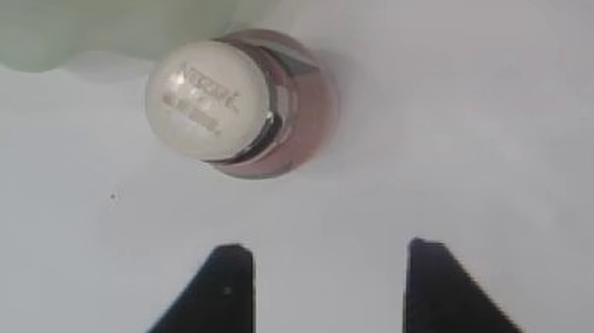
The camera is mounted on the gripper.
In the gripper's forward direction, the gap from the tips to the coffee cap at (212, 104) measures 8.6 cm.
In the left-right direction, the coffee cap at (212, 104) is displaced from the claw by 2.9 cm to the left.
